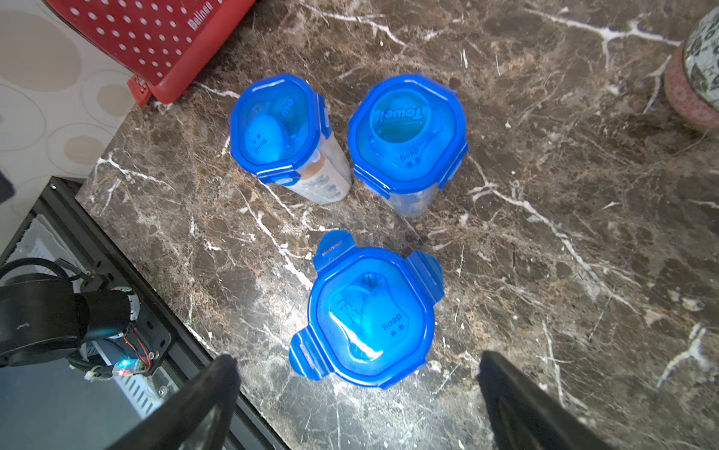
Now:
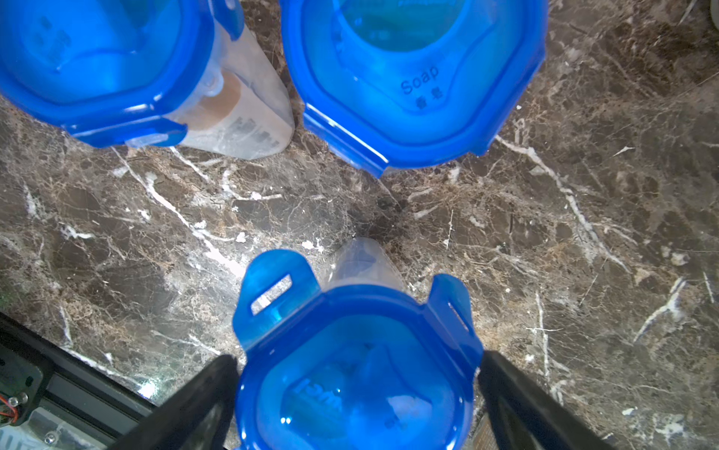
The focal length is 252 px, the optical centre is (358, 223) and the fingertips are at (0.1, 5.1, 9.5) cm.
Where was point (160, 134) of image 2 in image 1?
[290, 178]
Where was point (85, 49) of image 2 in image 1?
[270, 144]
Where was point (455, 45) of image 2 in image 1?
[423, 139]
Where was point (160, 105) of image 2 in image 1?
[295, 165]
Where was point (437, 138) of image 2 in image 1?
[414, 178]
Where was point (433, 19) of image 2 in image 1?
[413, 129]
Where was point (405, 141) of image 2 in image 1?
[399, 180]
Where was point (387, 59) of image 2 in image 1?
[392, 145]
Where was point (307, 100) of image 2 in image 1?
[355, 163]
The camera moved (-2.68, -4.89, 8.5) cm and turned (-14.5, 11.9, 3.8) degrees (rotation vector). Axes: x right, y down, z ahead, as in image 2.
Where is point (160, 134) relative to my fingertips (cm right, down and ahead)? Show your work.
In image 1: (290, 178)
Lens distortion: small
With the camera's turn undone = (290, 178) rotated by (14.5, -11.9, -3.8) degrees = (215, 107)
Shift in x = 215 - 160 = 55 px
Pixels from centre = 215 - 358 = -143 px
Depth = (focal length · move right - pixels from centre · move ahead) / shift = (252 · (-2.68) - (-143) · 8.5) / 55 = (-675.36 - (-1215.5)) / 55 = 540.14 / 55 = 9.8 cm
Right of the camera ≈ -7.7 cm
Down from the camera ≈ -3.3 cm
Offset = (right, down, depth) - fingertips = (-7.7, -3.3, 9.8) - (0.1, 5.1, 9.5) = (-7.8, -8.4, 0.3) cm
Between the fingers? no
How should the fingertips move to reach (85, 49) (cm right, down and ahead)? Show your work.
In image 1: (270, 144)
Lens distortion: small
With the camera's turn undone = (270, 144) rotated by (14.5, -11.9, -3.8) degrees = (180, 61)
Shift in x = 180 - 85 = 95 px
Pixels from centre = 180 - 358 = -178 px
Depth = (focal length · move right - pixels from centre · move ahead) / shift = (252 · (-2.68) - (-178) · 8.5) / 95 = (-675.36 - (-1513)) / 95 = 837.64 / 95 = 8.8 cm
Right of the camera ≈ -9.6 cm
Down from the camera ≈ -5.7 cm
Offset = (right, down, depth) - fingertips = (-9.6, -5.7, 8.8) - (0.1, 5.1, 9.5) = (-9.7, -10.8, -0.7) cm
Between the fingers? no
